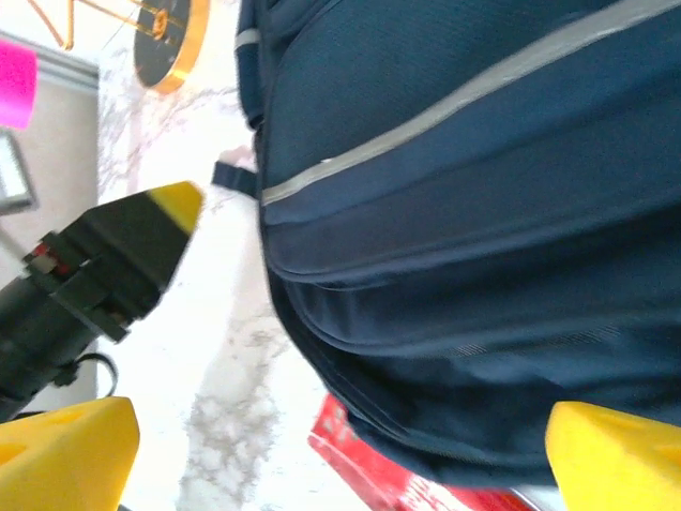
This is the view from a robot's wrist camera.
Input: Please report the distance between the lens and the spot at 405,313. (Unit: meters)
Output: 0.183 m
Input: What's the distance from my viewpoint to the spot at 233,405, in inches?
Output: 15.9 in
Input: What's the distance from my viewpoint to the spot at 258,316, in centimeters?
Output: 38.7 cm
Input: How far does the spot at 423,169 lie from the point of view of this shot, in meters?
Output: 0.172 m
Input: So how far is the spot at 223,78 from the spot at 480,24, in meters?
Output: 0.354 m
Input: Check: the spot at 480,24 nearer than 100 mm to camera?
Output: no
